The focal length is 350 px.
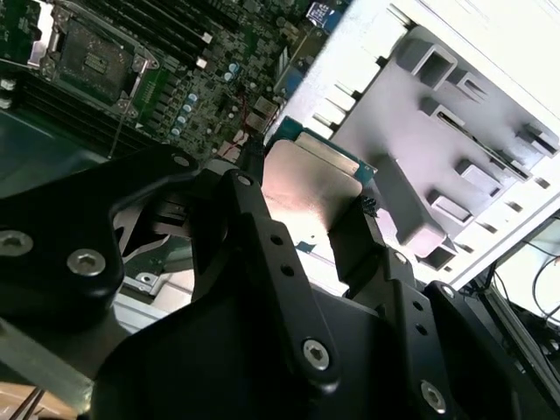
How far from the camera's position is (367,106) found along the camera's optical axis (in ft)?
1.19

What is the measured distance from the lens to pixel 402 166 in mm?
397

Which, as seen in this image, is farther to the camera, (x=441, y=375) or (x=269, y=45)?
(x=269, y=45)

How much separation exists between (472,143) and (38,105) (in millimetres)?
457

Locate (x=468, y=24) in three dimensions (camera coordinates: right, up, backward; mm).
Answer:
(178, 173, -322)

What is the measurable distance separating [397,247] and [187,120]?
1.011 ft

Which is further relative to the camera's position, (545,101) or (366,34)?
(545,101)

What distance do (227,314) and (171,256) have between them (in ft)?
0.72

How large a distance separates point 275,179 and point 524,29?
338mm

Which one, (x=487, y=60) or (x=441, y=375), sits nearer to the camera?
(x=441, y=375)

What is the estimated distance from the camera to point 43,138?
347mm

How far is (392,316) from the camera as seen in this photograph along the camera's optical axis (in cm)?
8.8

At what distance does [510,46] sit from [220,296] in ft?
1.29

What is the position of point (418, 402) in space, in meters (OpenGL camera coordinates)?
(0.026, -0.036, -0.063)

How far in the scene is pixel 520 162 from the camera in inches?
15.43

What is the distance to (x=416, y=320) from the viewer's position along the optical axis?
8.6cm

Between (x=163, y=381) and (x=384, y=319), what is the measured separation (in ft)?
0.19

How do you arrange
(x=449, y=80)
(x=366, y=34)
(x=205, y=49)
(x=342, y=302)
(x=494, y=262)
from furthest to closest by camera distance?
1. (x=494, y=262)
2. (x=449, y=80)
3. (x=205, y=49)
4. (x=366, y=34)
5. (x=342, y=302)

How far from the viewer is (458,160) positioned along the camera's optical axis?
1.286ft

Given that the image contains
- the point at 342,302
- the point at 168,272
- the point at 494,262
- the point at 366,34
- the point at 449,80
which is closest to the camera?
the point at 342,302

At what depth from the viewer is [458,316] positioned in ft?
0.33

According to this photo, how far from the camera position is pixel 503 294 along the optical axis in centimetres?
121.7

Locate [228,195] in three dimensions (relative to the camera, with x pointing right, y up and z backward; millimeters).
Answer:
(-15, 4, -102)
